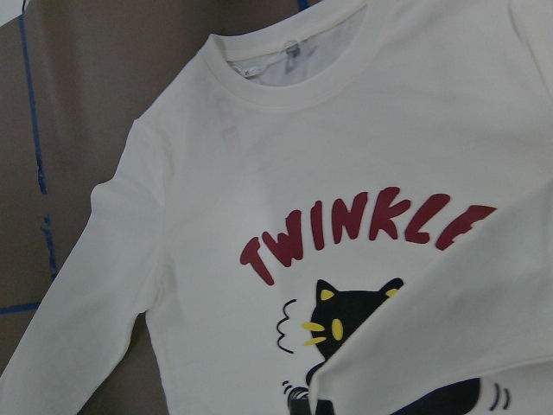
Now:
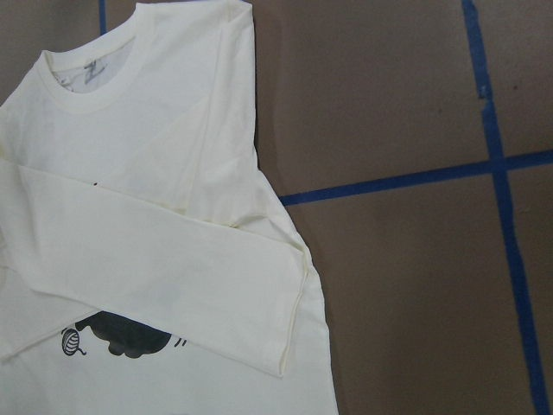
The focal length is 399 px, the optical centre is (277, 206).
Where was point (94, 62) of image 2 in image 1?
[299, 45]
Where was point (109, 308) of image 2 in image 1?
hidden
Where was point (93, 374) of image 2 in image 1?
out of view
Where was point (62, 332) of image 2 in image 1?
[288, 392]
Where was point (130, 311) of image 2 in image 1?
hidden
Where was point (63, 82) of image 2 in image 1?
[248, 74]
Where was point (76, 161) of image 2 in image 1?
[282, 173]
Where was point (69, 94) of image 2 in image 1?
[261, 88]
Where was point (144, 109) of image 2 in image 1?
[392, 101]
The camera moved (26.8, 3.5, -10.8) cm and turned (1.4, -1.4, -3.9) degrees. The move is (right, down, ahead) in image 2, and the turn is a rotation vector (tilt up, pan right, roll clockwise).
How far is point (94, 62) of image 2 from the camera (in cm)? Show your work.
In image 1: (299, 45)
Lens distortion: small
Corrected for the turn = (299, 45) rotated by (-1.4, 1.4, 3.9) degrees = (319, 58)
Parallax in x = 319 - 94 = 225 px
Pixels from centre = 319 - 277 = 42 px
Depth = (focal length * move right - pixels from centre * move ahead) / parallax = (399 * 26.8 - 42 * (-10.8)) / 225 = (10693.2 - (-453.6)) / 225 = 11146.8 / 225 = 49.5 cm
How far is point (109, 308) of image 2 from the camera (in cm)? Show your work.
In image 1: hidden, so can't triangulate
Estimated depth ≈ 45.8 cm
